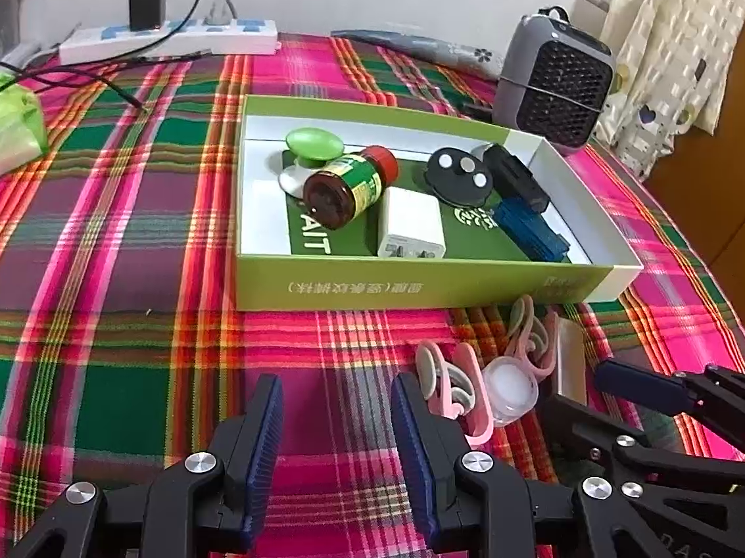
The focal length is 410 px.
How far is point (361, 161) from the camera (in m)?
0.208
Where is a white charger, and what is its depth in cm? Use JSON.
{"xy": [409, 221], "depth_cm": 20.1}
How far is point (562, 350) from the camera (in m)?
0.179
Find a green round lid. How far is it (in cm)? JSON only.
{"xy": [310, 143], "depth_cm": 21.2}
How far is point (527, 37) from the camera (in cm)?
27.8
